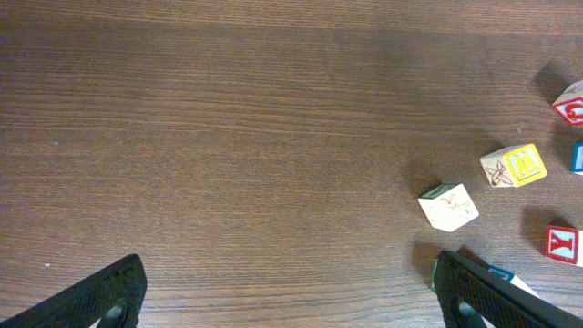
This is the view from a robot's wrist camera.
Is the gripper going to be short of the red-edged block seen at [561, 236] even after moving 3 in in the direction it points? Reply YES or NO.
YES
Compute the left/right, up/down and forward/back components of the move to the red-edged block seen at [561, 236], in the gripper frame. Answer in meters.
Right 0.243 m, down 0.102 m, forward 0.139 m
